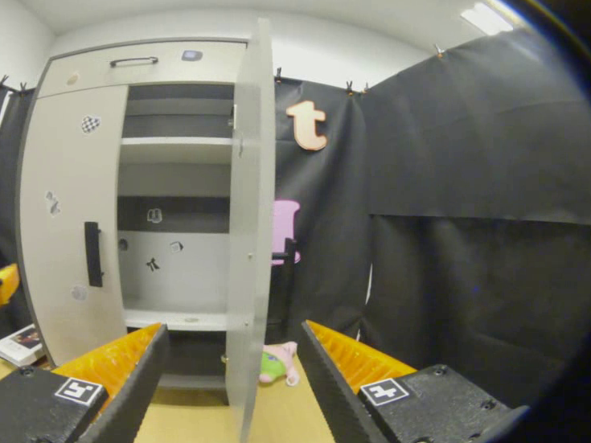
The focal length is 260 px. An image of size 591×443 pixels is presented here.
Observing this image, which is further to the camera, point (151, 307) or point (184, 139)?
point (151, 307)

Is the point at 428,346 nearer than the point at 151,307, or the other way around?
the point at 151,307

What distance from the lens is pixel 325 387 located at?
9.7 centimetres

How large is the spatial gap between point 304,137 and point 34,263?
1183 millimetres

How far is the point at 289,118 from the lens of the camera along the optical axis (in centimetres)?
116.3

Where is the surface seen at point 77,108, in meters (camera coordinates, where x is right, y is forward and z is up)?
(-0.450, 0.359, 0.298)

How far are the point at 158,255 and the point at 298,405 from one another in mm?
753

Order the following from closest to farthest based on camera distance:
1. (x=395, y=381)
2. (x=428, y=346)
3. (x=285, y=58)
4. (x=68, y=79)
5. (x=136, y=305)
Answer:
(x=395, y=381)
(x=68, y=79)
(x=136, y=305)
(x=428, y=346)
(x=285, y=58)

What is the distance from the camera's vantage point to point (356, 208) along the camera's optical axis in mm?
1279

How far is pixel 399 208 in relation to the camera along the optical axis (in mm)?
1102

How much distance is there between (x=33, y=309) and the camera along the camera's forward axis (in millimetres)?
339

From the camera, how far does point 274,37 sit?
1.163 m

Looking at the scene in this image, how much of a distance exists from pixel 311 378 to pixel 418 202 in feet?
3.412

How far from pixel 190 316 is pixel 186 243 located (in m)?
0.281

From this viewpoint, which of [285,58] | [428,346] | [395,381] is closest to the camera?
[395,381]

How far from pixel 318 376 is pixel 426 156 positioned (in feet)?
3.520

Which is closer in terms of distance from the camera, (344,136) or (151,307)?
(151,307)

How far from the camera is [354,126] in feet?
4.220

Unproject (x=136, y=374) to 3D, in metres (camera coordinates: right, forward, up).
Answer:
(-0.062, 0.075, -0.075)

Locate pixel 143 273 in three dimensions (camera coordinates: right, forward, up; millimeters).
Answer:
(-491, 722, -198)

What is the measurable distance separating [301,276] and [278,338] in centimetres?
39.7

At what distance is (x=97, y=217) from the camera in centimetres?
39.7

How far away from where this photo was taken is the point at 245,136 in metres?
0.336
